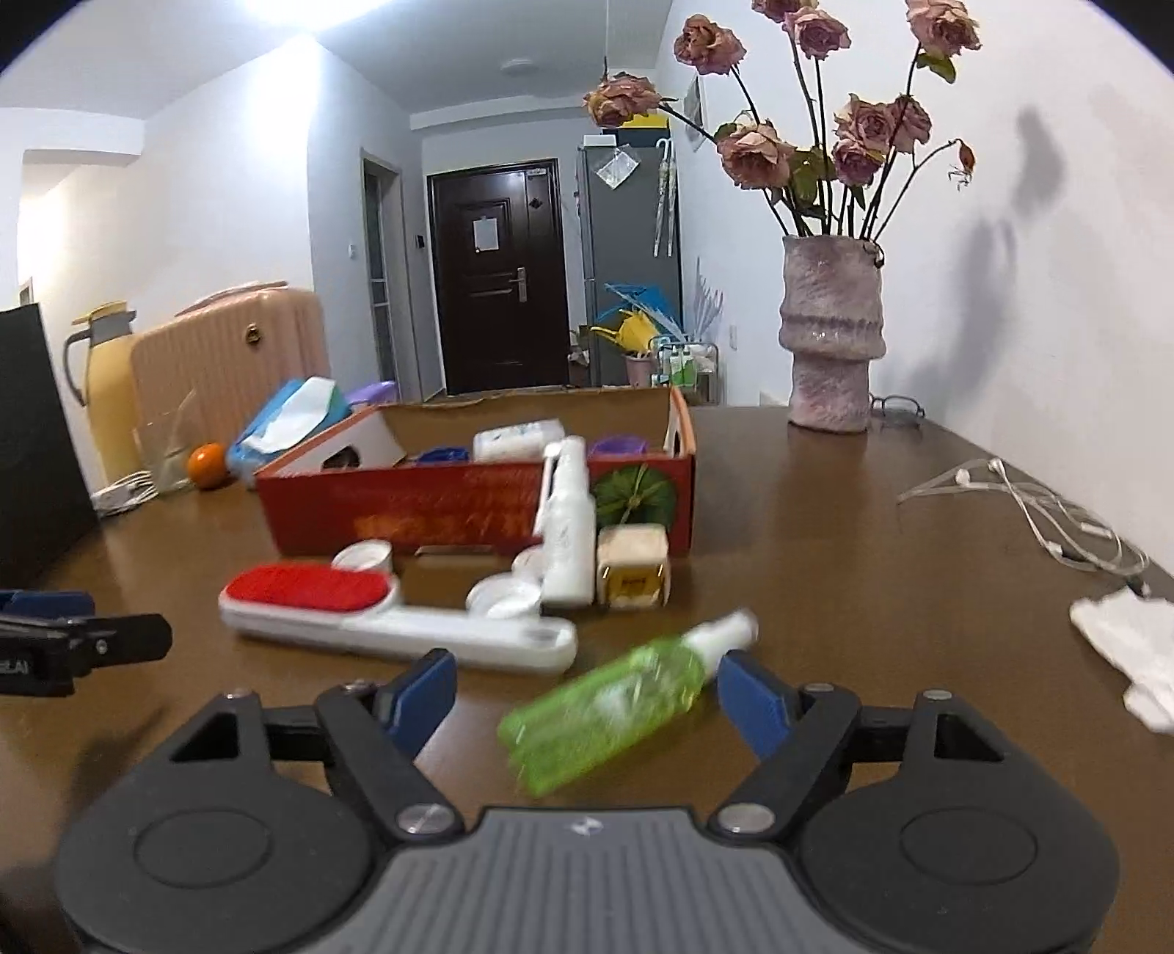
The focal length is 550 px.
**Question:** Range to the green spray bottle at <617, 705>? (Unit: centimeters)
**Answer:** 20.1 centimeters

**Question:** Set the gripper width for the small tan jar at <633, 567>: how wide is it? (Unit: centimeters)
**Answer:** 4.0 centimeters

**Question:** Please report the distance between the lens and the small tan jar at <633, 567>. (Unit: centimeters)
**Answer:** 29.8 centimeters

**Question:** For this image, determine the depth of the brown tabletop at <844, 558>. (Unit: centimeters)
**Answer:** 34.1 centimeters

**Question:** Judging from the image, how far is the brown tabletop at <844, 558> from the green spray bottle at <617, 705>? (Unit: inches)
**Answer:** 8.6 inches

